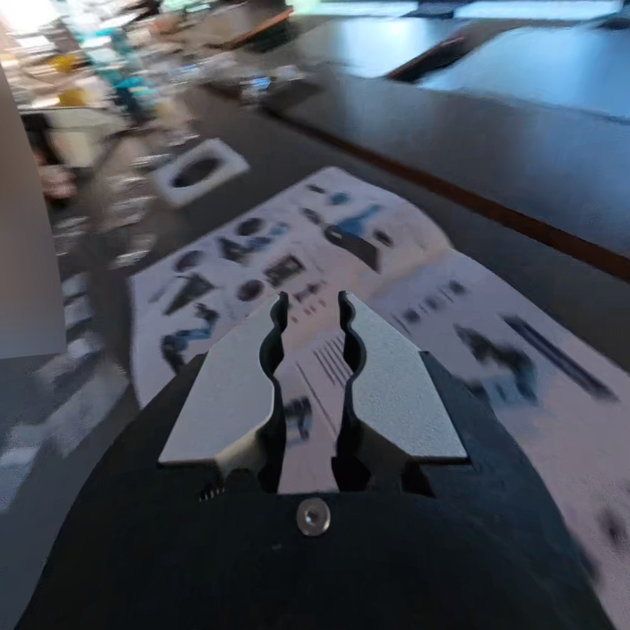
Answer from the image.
1. how much deeper in the frame is the spot at (46, 29) than the spot at (261, 328)
(in feet)
about 12.1 ft
2. how much deeper in the frame is the spot at (369, 9) than the instruction sheet seen at (363, 239)
(in feet)
about 10.1 ft
3. how much deeper in the frame is the spot at (437, 22) than the spot at (283, 131)
(in feet)
about 4.0 ft
4. how much deeper in the frame is the spot at (282, 17) than the spot at (510, 103)
(in feet)
about 4.2 ft
5. Q: distance between the spot at (46, 29) and the instruction sheet seen at (363, 239)? (in feet)
about 20.3 ft
6. Distance, the spot at (437, 22) to the spot at (283, 131)? (in feet)
about 6.6 ft
7. How far do you reckon the spot at (261, 328) is from the spot at (282, 17)? (in feet)
about 10.8 ft
